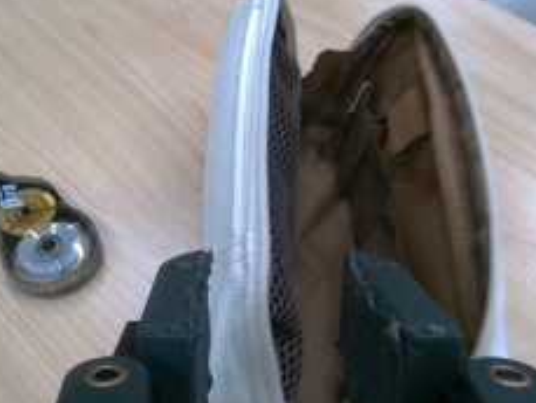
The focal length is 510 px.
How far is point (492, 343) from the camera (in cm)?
13.9
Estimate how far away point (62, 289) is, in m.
0.259
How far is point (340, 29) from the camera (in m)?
0.375
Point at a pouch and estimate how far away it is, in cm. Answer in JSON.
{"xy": [352, 188], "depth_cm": 27.3}
